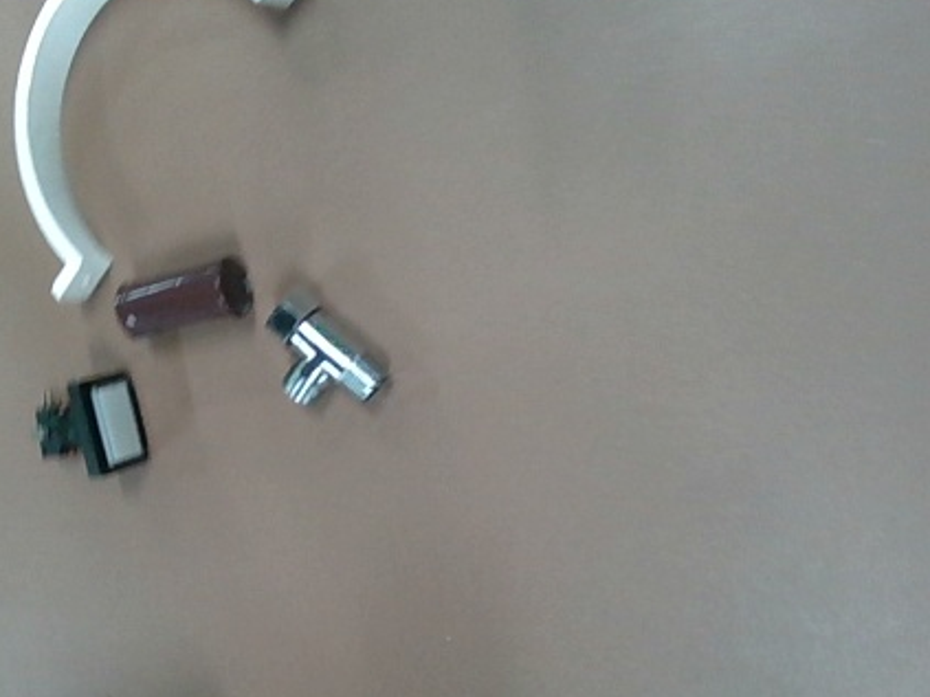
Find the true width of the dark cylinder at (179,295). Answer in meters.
approximately 0.026 meters
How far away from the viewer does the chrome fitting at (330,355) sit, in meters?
approximately 0.381 meters
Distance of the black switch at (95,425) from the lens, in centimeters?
approximately 42.9 centimeters
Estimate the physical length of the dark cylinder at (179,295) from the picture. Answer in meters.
approximately 0.066 meters
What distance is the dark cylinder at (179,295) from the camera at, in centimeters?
approximately 39.9 centimeters
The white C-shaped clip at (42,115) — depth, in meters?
approximately 0.419 meters
